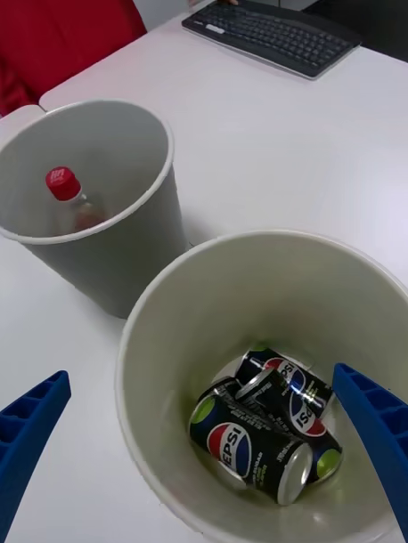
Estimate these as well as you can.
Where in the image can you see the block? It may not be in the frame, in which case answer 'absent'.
absent
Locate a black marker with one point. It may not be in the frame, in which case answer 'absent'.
absent
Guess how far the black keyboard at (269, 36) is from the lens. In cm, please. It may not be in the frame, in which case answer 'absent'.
Depth: 83.0 cm.
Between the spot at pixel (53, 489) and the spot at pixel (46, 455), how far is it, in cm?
4.0 cm
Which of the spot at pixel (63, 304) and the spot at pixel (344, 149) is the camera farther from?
The spot at pixel (344, 149) is farther.
